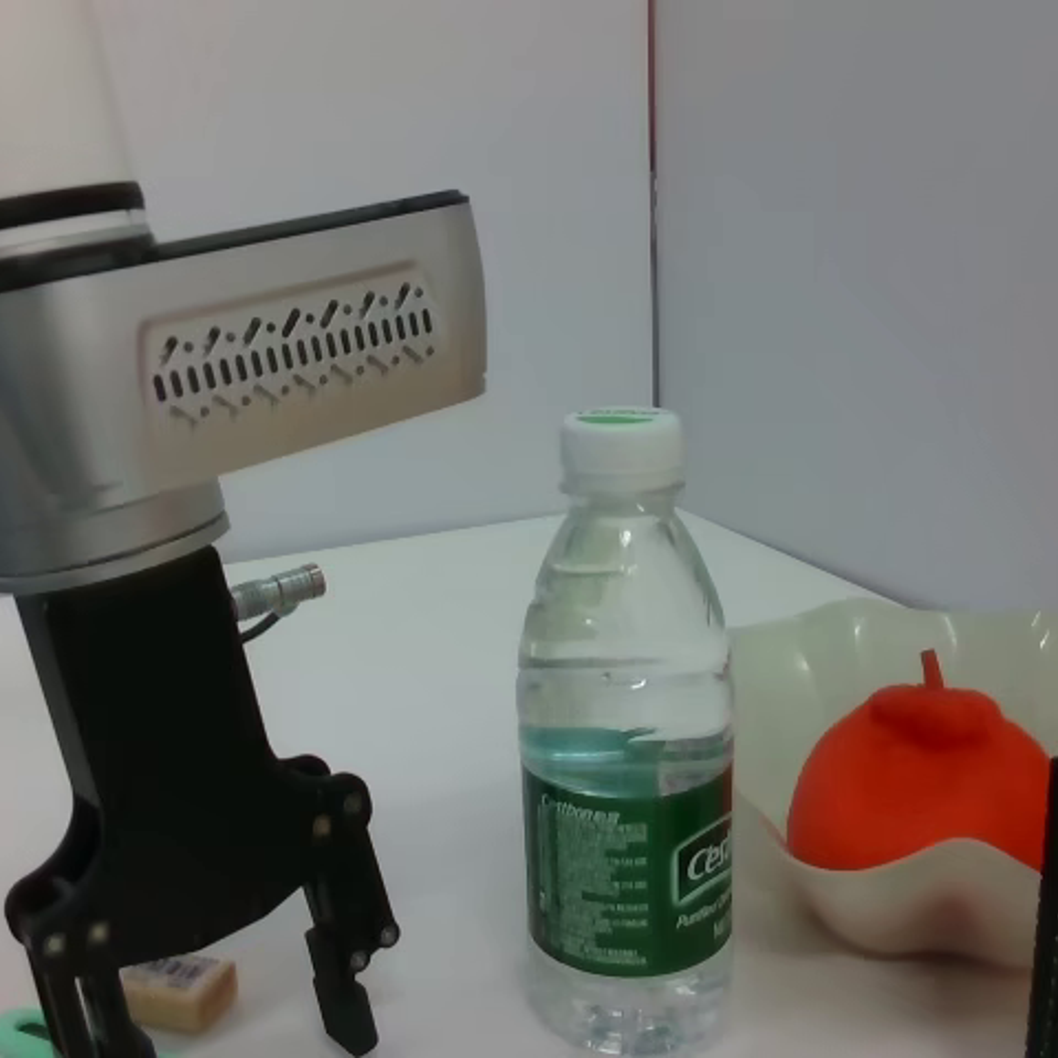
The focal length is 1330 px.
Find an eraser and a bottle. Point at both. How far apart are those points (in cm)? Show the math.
Eraser: pixel (184, 999), depth ≈ 38.8 cm
Bottle: pixel (627, 752), depth ≈ 34.8 cm
Gap across the image ≈ 14.7 cm
Depth gap = 38.8 - 34.8 = 4.0 cm
Distance = sqrt(gap across the image^2 + depth gap^2) = sqrt(14.7^2 + 4.0^2) = 15.2 cm
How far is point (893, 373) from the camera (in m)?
0.711
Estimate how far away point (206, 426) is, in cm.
26.4
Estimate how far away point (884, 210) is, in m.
0.699
